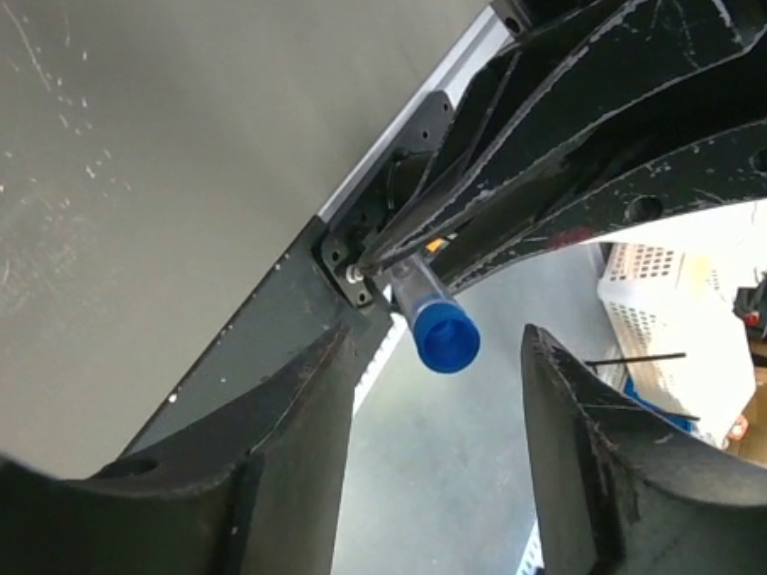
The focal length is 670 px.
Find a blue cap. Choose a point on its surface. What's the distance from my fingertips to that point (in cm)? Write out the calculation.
Where the fingertips would meet: pixel (435, 342), depth ≈ 14.9 cm
Blue cap: pixel (447, 336), depth ≈ 13.7 cm
Ahead = object depth - fingertip depth = 13.7 - 14.9 = -1.2 cm
Right of the fingertips ≈ 0.2 cm
Down from the fingertips ≈ -0.3 cm
Straight-line distance = sqrt(ahead^2 + right^2 + down^2) = sqrt((-1.2)^2 + 0.2^2 + (-0.3)^2) = 1.3 cm
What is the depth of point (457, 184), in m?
0.18
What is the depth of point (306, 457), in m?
0.10
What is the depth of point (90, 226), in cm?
31.8
